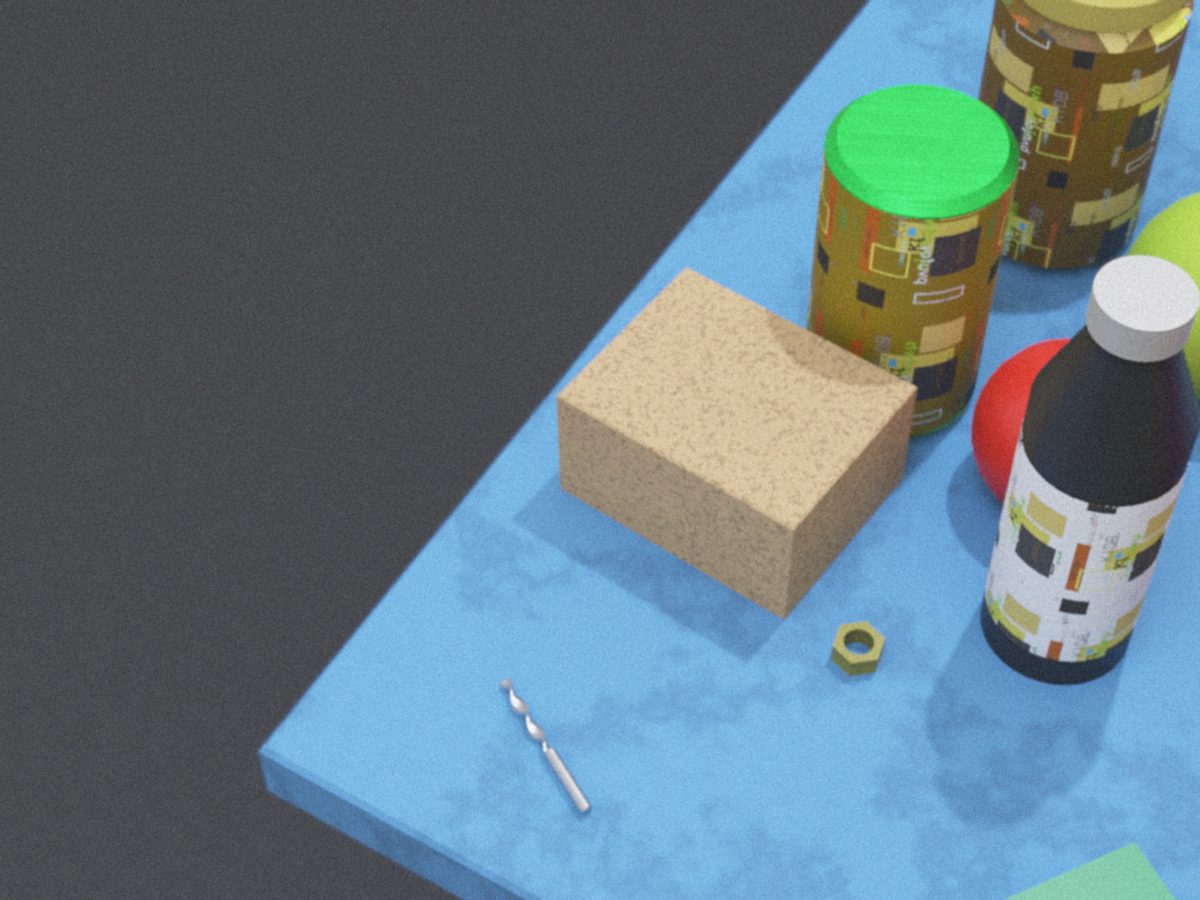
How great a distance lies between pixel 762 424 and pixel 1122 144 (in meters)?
0.187

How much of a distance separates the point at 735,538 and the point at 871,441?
0.057 m

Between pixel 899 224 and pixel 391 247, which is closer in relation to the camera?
pixel 899 224

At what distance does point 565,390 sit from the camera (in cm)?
72.7

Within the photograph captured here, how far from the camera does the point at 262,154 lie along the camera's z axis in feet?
6.594

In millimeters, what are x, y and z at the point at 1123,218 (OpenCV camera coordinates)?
(205, -91, 818)

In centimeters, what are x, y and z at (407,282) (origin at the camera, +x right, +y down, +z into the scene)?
(-17.5, -15.3, 189.9)

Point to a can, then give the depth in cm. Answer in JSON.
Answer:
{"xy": [913, 238], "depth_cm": 69.6}

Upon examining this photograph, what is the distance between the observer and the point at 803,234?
85.0 cm

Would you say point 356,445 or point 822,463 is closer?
point 822,463

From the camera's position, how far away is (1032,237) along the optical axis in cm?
81.9

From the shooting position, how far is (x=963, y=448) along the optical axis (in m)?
0.778

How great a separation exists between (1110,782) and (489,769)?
20.5 centimetres

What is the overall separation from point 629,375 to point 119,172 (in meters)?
1.370

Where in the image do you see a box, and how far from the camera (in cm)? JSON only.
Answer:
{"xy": [734, 439], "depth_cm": 71.2}

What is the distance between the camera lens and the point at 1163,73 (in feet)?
2.502

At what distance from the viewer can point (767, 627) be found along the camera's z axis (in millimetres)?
727

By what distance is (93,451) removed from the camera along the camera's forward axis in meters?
1.776

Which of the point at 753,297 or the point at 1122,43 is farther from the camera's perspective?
the point at 753,297
